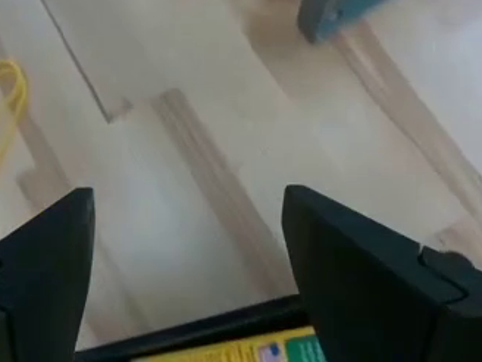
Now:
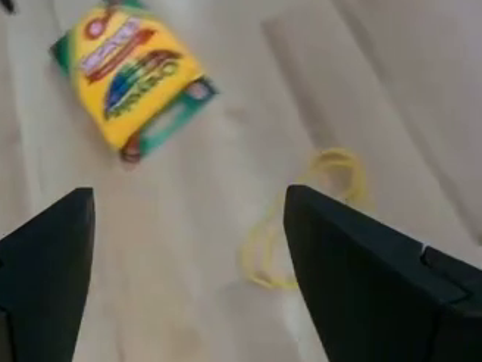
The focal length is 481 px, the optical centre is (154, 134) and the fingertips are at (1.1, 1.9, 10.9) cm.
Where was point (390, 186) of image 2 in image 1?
[45, 84]
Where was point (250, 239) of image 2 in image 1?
out of view
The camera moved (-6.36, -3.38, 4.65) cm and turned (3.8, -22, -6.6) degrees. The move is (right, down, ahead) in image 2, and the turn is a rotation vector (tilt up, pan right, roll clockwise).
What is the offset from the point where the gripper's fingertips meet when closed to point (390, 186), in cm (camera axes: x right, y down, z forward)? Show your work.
Match in image 1: (45, 84)
Lens distortion: small
With the camera's turn undone = (45, 84) rotated by (-3.8, 22, 6.6) degrees = (236, 115)
Parallax in x = 236 − 390 = -154 px
Pixels from centre = 236 − 154 = 82 px
Depth = (focal length × move right − pixels from centre × move ahead) / parallax = (481 × (-6.36) − 82 × 4.65) / (-154) = (-3059.16 − 381.3) / (-154) = -3440.46 / (-154) = 22.3 cm
Right of the camera = (x − centre x) × depth / focal length = (390 − 154) × 22.3 / 481 = 10.9 cm
Down from the camera = (y − centre y) × depth / focal length = (186 − 134) × 22.3 / 481 = 2.4 cm
Offset = (right, down, depth) − fingertips = (10.9, 2.4, 22.3) − (1.1, 1.9, 10.9) = (9.8, 0.5, 11.4) cm
Between the fingers? no
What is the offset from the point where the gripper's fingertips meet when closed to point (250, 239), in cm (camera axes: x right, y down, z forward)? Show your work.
Match in image 1: out of view, so can't triangulate
Depth ≈ 24.2 cm
Right of the camera = (x − centre x) × depth / focal length = (250 − 154) × 24.2 / 481 = 4.8 cm
Down from the camera = (y − centre y) × depth / focal length = (239 − 134) × 24.2 / 481 = 5.3 cm
Offset = (right, down, depth) − fingertips = (4.8, 5.3, 24.2) − (1.1, 1.9, 10.9) = (3.7, 3.4, 13.3) cm
Between the fingers? no
